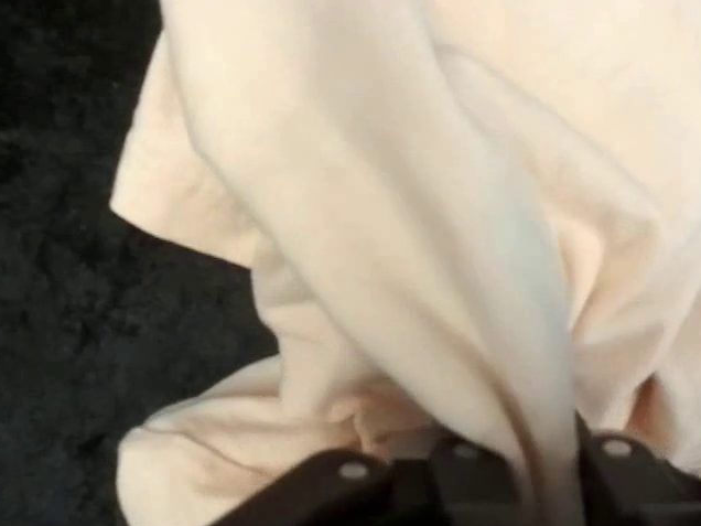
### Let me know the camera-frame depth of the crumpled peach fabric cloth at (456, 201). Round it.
13cm

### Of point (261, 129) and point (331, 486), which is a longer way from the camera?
point (261, 129)

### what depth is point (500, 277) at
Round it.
13cm

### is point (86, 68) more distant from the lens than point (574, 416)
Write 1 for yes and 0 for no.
1

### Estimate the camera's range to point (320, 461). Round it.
12cm

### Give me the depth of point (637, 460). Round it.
12cm

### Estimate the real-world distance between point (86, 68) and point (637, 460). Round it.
17cm

